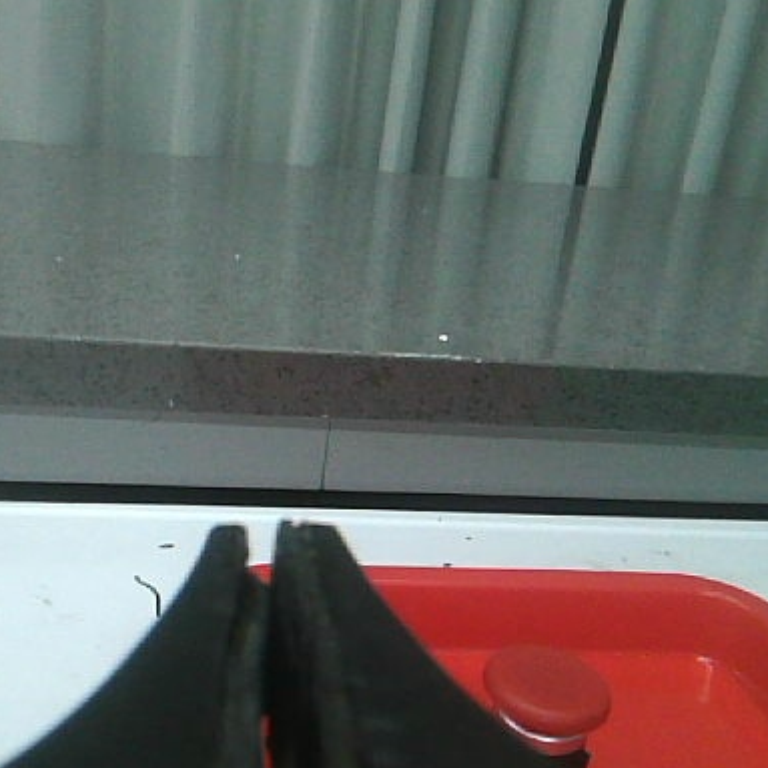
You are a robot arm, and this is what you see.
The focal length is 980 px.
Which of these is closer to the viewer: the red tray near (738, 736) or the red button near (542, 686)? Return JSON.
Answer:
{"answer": "red button"}
